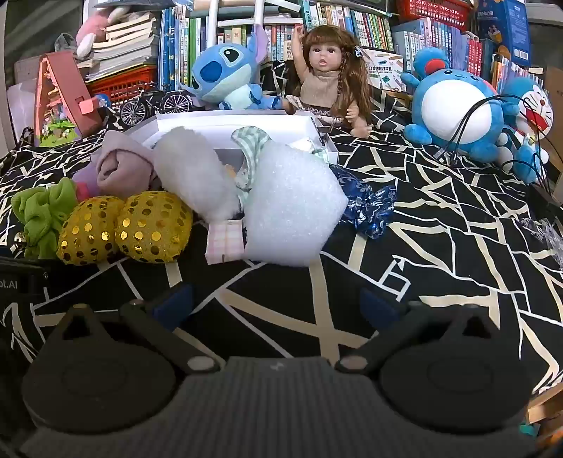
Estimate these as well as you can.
Which is nearer to the camera, would you say: the white foam wrap located at [292, 211] or the round blue plush located at [454, 106]? Answer in a sentence. Of the white foam wrap located at [292, 211] and the round blue plush located at [454, 106], the shallower in depth is the white foam wrap.
Does the camera see pixel [451, 361] from a shorter distance than the open white box located at [229, 123]? yes
In this picture, how far from the camera is the doll located at [327, 74]? Answer in a sentence. Measured from the camera, the doll located at [327, 74] is 45.3 centimetres away.
Using depth, how far is the round blue plush located at [454, 106] from the Stitch plush located at [225, 74]? Answer in a sentence. In the real scene, the round blue plush located at [454, 106] and the Stitch plush located at [225, 74] are separated by 44.3 centimetres, point to point.
whats closer to the camera the Stitch plush located at [225, 74] or pixel [303, 163]
Answer in a sentence. Of the Stitch plush located at [225, 74] and pixel [303, 163], the camera is closer to pixel [303, 163].
How far into the scene is pixel [145, 200], counting from the camera? Answer in a sentence. From the viewpoint of this photo, pixel [145, 200] is 16.6 centimetres away.
Distance from the open white box located at [229, 123] to the doll located at [327, 74]? Answer in a sentence. A straight line from the doll located at [327, 74] to the open white box located at [229, 123] would be 21.9 centimetres long.
